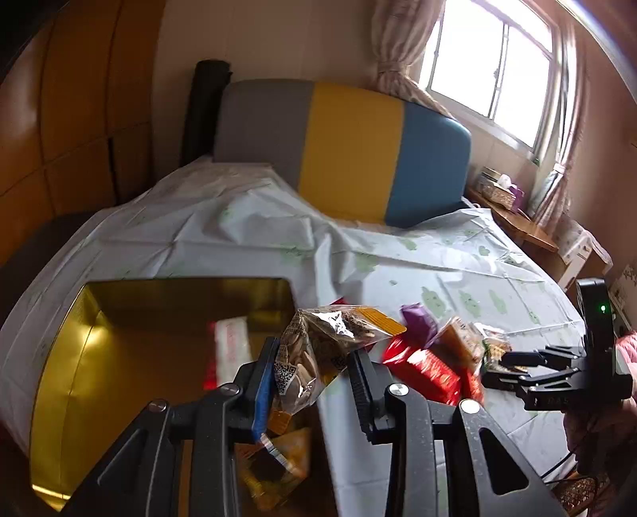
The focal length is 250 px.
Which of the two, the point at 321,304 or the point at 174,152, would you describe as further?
the point at 174,152

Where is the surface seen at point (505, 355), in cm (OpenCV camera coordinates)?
(23.3, 9.4, 21.8)

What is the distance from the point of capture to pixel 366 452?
0.181 meters

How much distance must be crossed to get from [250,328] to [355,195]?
821 mm

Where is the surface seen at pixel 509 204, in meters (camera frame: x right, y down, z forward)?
(1.083, -0.405, 0.976)

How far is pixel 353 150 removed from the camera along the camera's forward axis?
85.5 centimetres

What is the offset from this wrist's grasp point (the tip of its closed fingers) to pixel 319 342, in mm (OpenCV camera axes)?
(3, -6, -23)

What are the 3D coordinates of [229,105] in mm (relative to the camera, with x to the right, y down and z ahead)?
(-337, -700, 768)

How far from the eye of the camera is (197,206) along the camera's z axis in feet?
1.473

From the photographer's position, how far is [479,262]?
0.499 m

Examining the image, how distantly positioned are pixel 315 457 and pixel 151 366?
0.621 ft

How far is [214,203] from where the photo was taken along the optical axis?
459mm

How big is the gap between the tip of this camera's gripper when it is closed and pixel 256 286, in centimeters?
15.2

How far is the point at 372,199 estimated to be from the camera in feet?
3.123

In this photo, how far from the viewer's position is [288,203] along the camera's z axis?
0.544 metres

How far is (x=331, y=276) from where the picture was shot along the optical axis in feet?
1.192

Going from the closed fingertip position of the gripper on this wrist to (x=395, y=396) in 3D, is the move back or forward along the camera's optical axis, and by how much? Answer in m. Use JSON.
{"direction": "back", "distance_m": 0.062}

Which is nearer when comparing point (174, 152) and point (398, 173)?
point (398, 173)

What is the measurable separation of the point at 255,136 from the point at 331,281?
2.536ft

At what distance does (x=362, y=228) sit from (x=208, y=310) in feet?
2.412

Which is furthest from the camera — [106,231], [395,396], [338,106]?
[338,106]

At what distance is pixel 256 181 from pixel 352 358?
626 mm

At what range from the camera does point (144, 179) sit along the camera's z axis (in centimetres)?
102.9

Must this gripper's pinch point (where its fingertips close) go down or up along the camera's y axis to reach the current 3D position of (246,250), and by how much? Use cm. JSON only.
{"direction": "up", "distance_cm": 7.9}

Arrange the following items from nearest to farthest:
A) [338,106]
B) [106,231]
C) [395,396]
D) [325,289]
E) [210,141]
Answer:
[395,396] < [325,289] < [106,231] < [338,106] < [210,141]

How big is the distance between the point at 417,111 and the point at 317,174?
0.520 metres

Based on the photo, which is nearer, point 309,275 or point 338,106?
point 309,275
